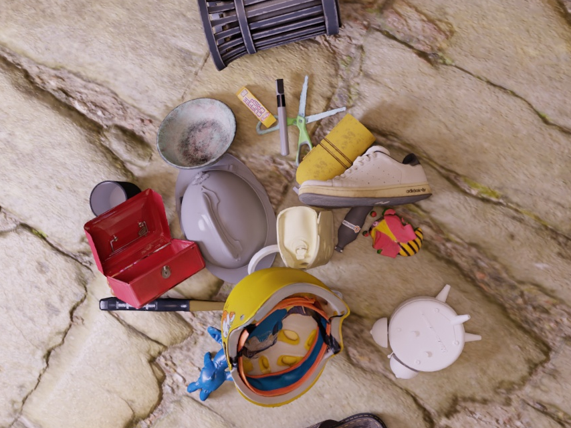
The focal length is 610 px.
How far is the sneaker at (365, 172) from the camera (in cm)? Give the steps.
Opposite edges: (298, 190), (429, 184)
Physical size across the view: about 22.4 cm
Apparent size = sqrt((429 - 298)^2 + (190 - 184)^2) = 131 px
Depth = focal length * physical size / apparent size = 610 * 22.4 / 131 = 104.3 cm
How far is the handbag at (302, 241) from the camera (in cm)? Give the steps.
Opposite edges: (305, 206), (305, 269)
Physical size across the view: about 11.2 cm
Apparent size = 269 - 206 = 63 px
Depth = focal length * physical size / apparent size = 610 * 11.2 / 63 = 108.4 cm
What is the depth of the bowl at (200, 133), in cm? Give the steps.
Opposite edges: (157, 134), (235, 133)
Physical size across the view: about 14.8 cm
Apparent size = sqrt((235 - 157)^2 + (134 - 133)^2) = 78 px
Depth = focal length * physical size / apparent size = 610 * 14.8 / 78 = 115.7 cm
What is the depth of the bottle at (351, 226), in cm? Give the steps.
Opposite edges: (364, 206), (338, 252)
Physical size across the view: about 9.6 cm
Apparent size = sqrt((364 - 338)^2 + (252 - 206)^2) = 53 px
Depth = focal length * physical size / apparent size = 610 * 9.6 / 53 = 110.5 cm
